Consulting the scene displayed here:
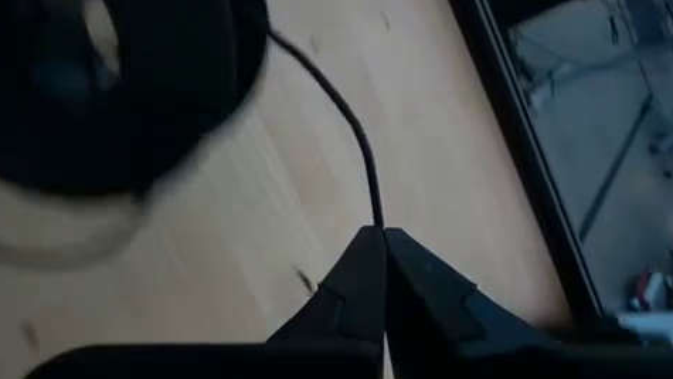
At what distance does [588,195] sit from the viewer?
2638 mm

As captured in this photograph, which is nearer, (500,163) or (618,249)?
(500,163)

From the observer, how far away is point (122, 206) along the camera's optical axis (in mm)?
160

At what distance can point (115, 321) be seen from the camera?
0.152 meters

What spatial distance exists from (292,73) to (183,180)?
0.080 meters

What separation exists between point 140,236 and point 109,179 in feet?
0.307

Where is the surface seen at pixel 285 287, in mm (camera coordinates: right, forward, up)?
(-22, 200, -42)

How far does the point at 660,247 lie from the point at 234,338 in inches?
158.58

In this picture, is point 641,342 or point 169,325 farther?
point 641,342

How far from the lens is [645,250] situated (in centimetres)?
314.9

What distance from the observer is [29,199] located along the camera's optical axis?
0.463ft

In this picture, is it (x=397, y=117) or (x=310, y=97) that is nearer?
(x=310, y=97)

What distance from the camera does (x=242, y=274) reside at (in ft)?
0.613

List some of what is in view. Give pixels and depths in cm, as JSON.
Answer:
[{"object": "round black spool-like mass", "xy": [53, 37], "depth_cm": 7.1}]

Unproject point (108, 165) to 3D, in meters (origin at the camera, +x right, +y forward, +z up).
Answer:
(-0.038, 0.075, 0.004)

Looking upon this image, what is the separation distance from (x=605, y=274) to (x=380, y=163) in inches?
110.51

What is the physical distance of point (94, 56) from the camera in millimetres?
72

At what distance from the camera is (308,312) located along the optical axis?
0.066m
